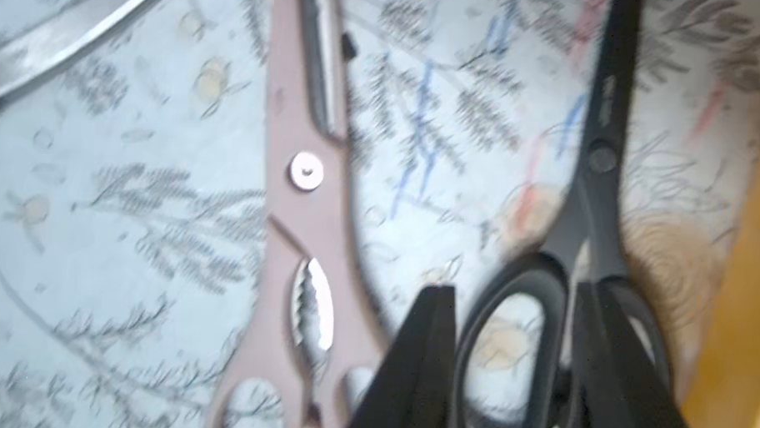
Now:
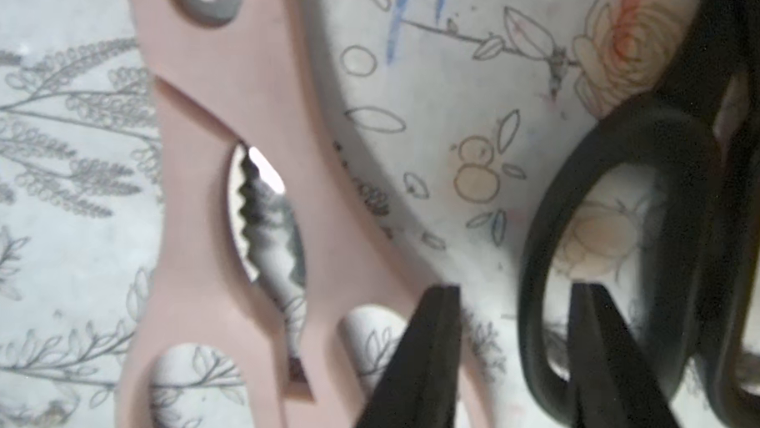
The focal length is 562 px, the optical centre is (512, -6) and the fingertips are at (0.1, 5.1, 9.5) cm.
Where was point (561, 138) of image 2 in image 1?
[483, 275]
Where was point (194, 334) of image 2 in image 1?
[259, 373]
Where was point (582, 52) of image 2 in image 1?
[500, 224]
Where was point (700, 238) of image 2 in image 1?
[560, 348]
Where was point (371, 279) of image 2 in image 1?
[365, 351]
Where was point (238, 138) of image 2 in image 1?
[306, 254]
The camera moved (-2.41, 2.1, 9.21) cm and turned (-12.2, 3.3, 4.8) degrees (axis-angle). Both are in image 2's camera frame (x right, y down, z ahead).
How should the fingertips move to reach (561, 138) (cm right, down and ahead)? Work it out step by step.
Same point in image 1: (483, 275)
Lens distortion: small
Without the rotation = (483, 275) rotated by (12.2, -3.3, -4.8) degrees = (471, 141)
Shift in x = 471 - 561 = -90 px
Pixels from centre = 471 - 512 = -41 px
Depth = (focal length * move right - pixels from centre * move ahead) / shift = (562 * (-2.41) - (-41) * 9.21) / (-90) = (-1354.42 - (-377.61)) / (-90) = -976.81 / (-90) = 10.9 cm
Right of the camera ≈ 0.9 cm
Down from the camera ≈ 2.6 cm
From the fingertips = (right, down, depth) - fingertips = (0.9, 2.6, 10.9) - (0.1, 5.1, 9.5) = (0.8, -2.5, 1.4) cm
Between the fingers? no
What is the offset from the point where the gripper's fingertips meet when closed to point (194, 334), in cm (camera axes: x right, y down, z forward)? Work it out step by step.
Same point in image 1: (259, 373)
Lens distortion: small, but non-square pixels can throw off triangulation
Estimated depth ≈ 10.8 cm
Right of the camera ≈ -6.1 cm
Down from the camera ≈ 6.1 cm
From the fingertips = (right, down, depth) - fingertips = (-6.1, 6.1, 10.8) - (0.1, 5.1, 9.5) = (-6.2, 1.0, 1.3) cm
Between the fingers? no
